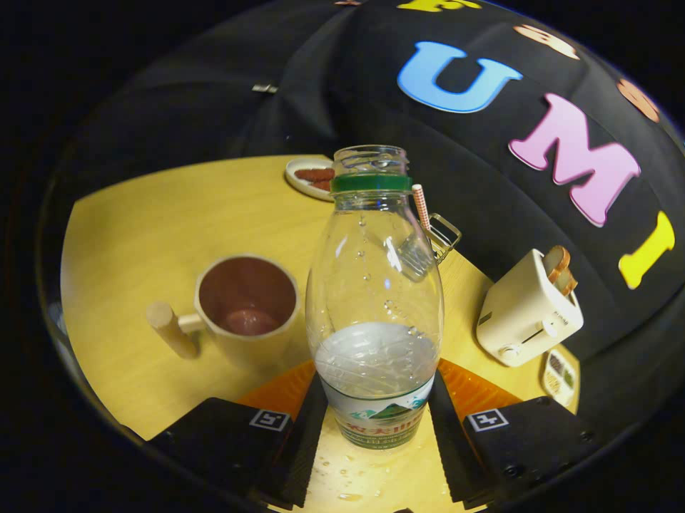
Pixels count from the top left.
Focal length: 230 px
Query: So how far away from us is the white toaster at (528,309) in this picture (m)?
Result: 0.233 m
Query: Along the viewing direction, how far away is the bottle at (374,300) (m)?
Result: 0.087 m
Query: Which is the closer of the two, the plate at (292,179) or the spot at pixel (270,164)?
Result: the plate at (292,179)
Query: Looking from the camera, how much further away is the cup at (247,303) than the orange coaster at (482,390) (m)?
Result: 0.132 m
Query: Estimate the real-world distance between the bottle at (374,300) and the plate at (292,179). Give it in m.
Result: 0.496 m
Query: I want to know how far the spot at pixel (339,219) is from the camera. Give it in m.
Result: 0.095 m
